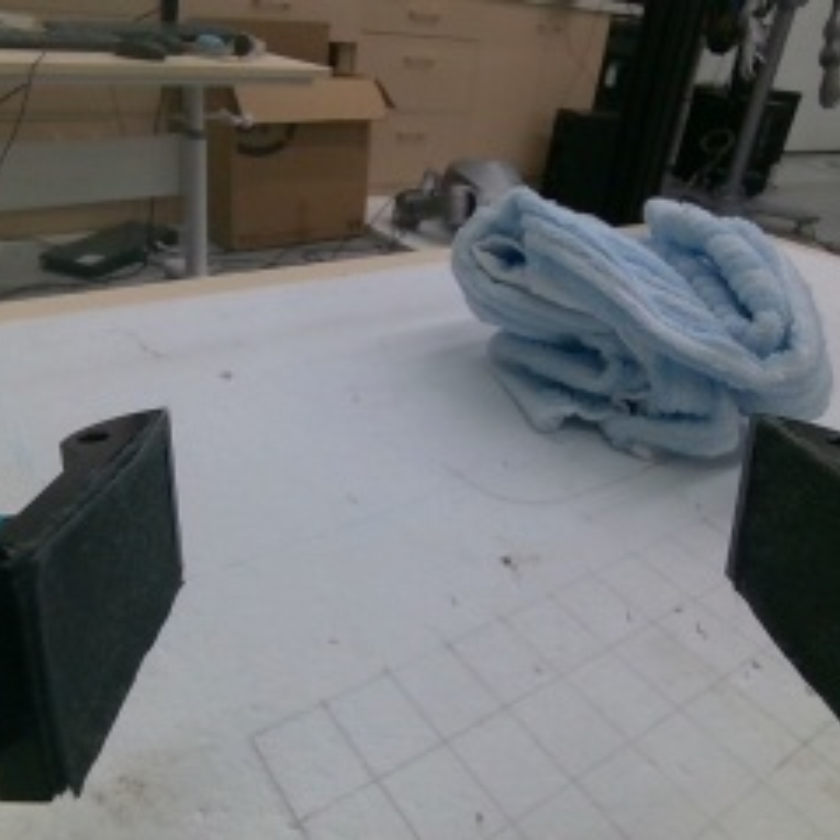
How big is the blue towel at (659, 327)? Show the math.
Actual size: about 13.8 cm
Edge pixels: (476, 313), (821, 340)
Size in pixels = sqrt((821 - 476)^2 + (340 - 313)^2) = 346 px
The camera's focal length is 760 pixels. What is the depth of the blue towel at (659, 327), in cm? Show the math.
Depth = focal length * actual size / size in pixels = 760 * 13.8 / 346 = 30.3 cm
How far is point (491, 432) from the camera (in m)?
0.31
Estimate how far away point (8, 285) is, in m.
2.02
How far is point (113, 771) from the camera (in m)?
0.17
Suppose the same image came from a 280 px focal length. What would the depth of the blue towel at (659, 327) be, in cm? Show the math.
Depth = focal length * actual size / size in pixels = 280 * 13.8 / 346 = 11.2 cm
